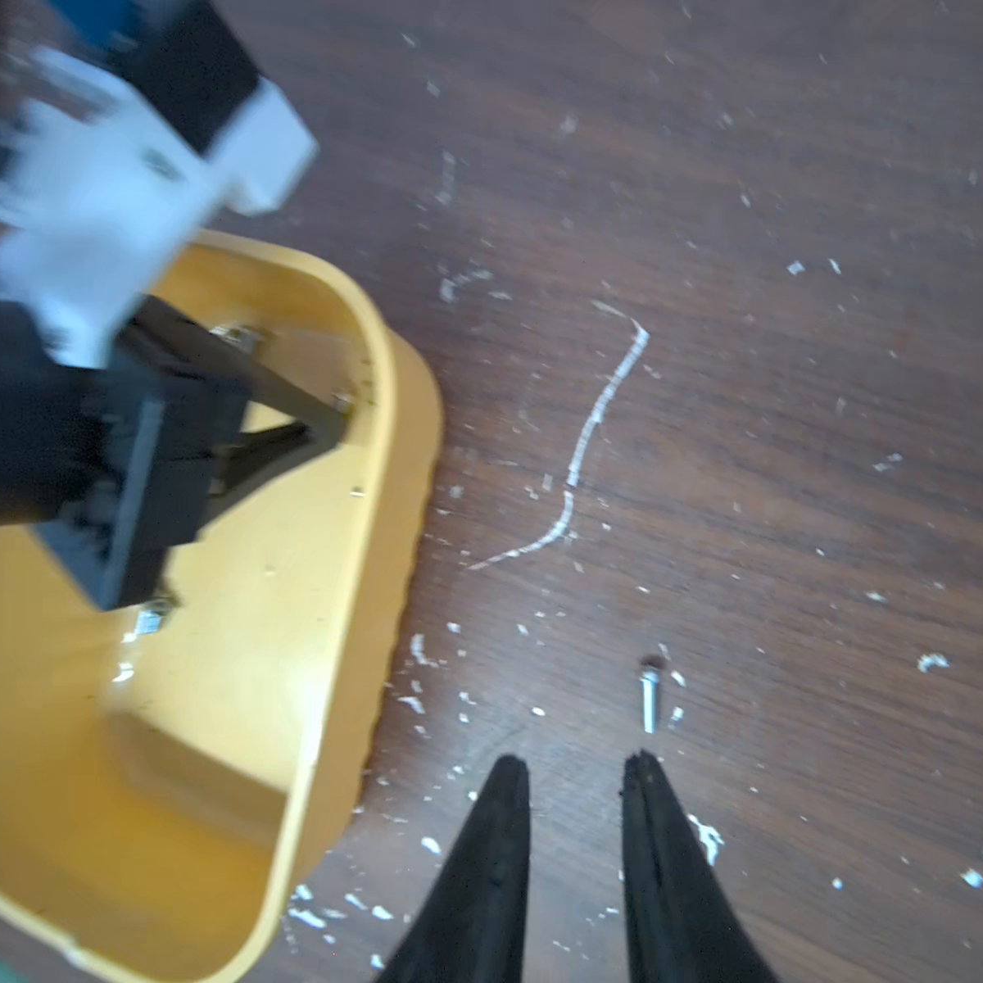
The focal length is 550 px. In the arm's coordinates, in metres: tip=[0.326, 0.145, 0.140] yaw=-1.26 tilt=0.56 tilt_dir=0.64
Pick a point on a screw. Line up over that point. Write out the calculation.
Screw: at (650, 673)
Spot straight below the gripper: (633, 638)
Offset right in the image ≈ 0.006 m
Offset up in the image ≈ -0.013 m
Image right, in the arm's axes = (cos(yaw), sin(yaw)) = (cos(-1.26), sin(-1.26)) = (0.306, -0.952)
Image up, in the arm's axes = (-sin(yaw), cos(yaw)) = (0.952, 0.306)
Move = offset right × image right + offset up × image up = 0.006 × (0.306, -0.952) + (-0.013) × (0.952, 0.306) = (-0.011, -0.010) m
New position = tip + move = (0.326, 0.145) + (-0.011, -0.010) = (0.315, 0.135) m
Length of the move = √((-0.011)² + (-0.010)²) = 0.015 m
Lined up already (within 0.02 m)? 0.015 < 0.02, so yes
